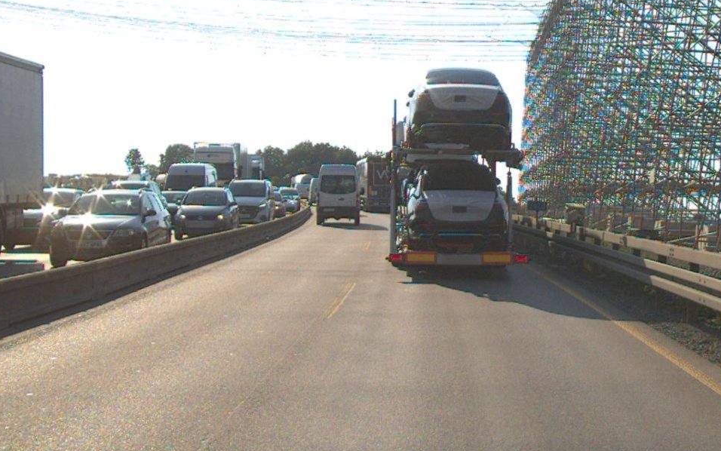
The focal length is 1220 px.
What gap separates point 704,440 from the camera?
763 cm

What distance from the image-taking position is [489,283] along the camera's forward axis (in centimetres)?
2101

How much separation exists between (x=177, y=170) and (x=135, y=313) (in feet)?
138

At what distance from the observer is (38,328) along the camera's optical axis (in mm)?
14028

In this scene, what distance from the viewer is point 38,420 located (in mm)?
8313

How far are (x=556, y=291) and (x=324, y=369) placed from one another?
9.22 m

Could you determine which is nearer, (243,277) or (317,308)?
(317,308)

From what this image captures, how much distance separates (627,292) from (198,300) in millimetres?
6698

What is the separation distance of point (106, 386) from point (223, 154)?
191 feet

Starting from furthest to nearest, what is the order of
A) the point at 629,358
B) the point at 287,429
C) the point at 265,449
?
the point at 629,358 → the point at 287,429 → the point at 265,449

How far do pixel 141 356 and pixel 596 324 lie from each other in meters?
5.62

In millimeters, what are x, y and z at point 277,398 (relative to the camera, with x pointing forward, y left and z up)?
(9240, 615, -1230)

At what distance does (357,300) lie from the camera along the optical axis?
17.5 metres

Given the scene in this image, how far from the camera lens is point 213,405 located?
8888 mm

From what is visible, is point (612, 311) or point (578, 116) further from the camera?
point (578, 116)

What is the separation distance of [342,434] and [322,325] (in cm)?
634

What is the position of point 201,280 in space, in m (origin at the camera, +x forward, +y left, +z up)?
(20.91, 2.65, -0.89)

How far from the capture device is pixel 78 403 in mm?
9022

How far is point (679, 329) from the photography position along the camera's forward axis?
14.0 metres

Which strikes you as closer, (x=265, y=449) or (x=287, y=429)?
(x=265, y=449)

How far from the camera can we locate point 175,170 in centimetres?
5750

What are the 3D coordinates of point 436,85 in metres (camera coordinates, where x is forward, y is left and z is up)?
(21.57, -1.34, 2.37)

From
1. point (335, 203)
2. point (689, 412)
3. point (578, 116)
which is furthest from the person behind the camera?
point (578, 116)
